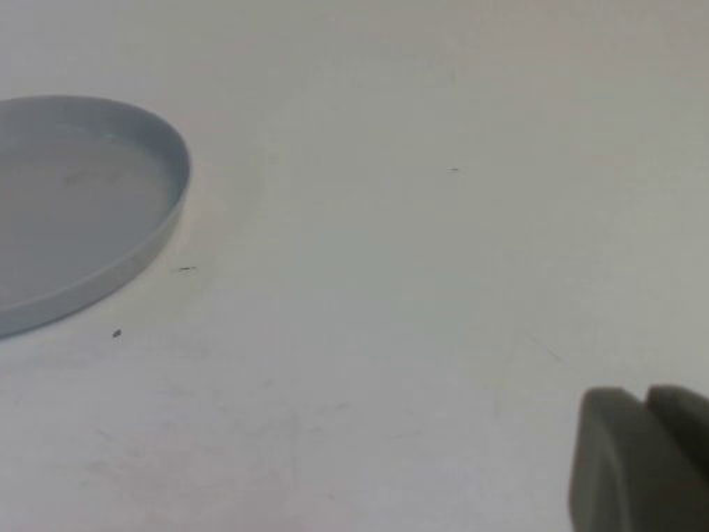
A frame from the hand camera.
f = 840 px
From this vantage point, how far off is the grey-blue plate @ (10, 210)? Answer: 0.392 m.
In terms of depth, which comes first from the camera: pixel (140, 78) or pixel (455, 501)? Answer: Pixel (455, 501).
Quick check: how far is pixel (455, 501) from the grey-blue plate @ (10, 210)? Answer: 0.253 m.
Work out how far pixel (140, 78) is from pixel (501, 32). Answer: 0.228 m.
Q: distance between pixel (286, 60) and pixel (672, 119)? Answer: 0.222 m.
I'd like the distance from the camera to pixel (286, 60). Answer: 0.517 m.
